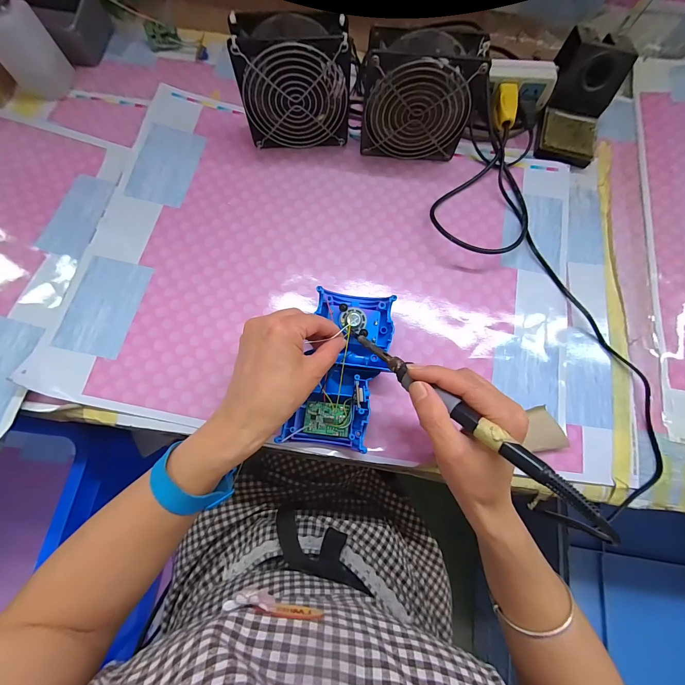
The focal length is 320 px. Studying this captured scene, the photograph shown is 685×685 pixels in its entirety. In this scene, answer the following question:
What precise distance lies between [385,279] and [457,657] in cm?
32.4

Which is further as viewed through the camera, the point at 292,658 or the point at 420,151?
the point at 420,151

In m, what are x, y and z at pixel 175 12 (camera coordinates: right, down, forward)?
(-0.262, -0.518, 0.504)

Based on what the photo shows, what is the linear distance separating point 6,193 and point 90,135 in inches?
4.76

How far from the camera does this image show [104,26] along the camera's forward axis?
0.451m

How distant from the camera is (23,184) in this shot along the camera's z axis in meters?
0.389

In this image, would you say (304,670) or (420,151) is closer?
(304,670)

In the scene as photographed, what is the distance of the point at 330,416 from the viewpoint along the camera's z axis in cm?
31.0

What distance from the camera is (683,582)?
60.1cm

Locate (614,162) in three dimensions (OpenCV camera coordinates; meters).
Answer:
(0.361, -0.239, 0.426)

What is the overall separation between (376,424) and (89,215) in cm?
41.1

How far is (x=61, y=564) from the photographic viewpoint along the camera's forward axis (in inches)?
8.66

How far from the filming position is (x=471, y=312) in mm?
361

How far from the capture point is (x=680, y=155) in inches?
16.46

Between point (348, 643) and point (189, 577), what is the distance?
0.997 feet

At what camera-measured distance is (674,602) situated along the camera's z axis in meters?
0.596

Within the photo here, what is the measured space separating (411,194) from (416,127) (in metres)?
0.071

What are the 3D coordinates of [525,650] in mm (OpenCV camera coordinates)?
(155, 260, 271)

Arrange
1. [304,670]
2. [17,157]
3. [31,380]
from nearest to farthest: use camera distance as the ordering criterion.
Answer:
[304,670] → [31,380] → [17,157]

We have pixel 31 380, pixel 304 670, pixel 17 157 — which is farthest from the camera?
pixel 17 157

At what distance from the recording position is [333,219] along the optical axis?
39.2 cm

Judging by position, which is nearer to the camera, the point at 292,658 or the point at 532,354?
the point at 292,658

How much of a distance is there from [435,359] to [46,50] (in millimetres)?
610
